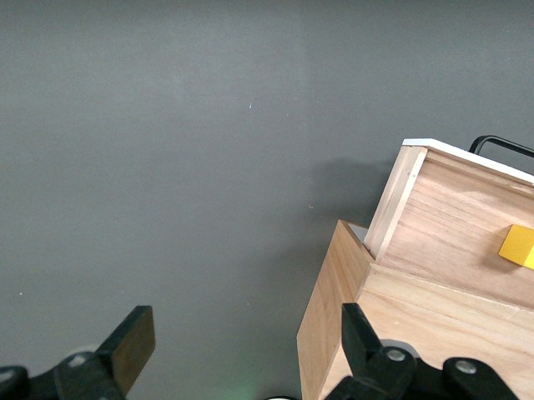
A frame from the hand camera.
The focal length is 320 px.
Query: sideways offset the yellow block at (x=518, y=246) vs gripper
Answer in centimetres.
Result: right 34.3
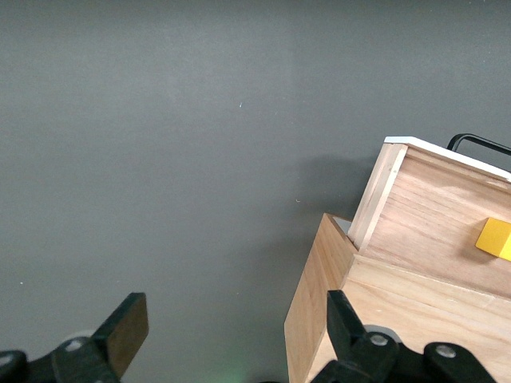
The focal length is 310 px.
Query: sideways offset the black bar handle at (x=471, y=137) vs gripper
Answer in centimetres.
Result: right 30.1
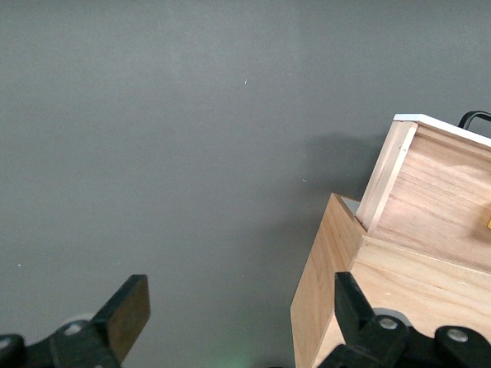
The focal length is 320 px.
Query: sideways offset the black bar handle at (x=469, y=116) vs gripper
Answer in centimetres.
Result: right 27.9
